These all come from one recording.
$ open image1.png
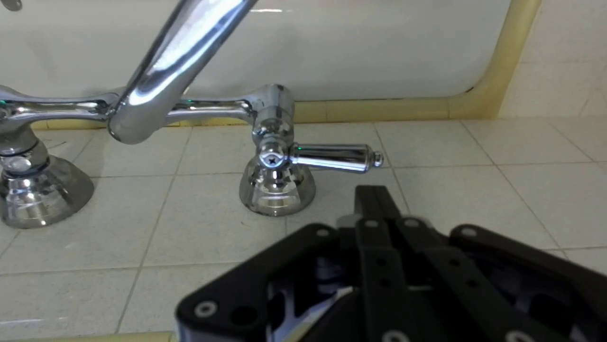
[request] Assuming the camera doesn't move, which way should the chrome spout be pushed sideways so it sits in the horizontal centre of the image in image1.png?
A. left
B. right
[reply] B. right
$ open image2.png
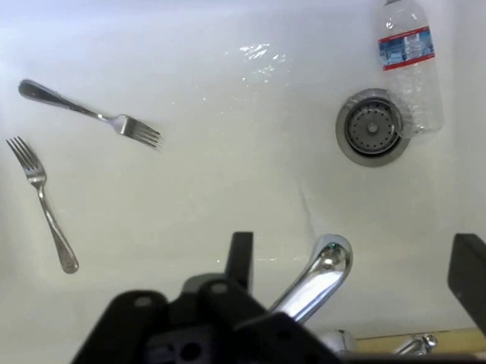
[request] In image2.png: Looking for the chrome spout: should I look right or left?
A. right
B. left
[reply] A. right
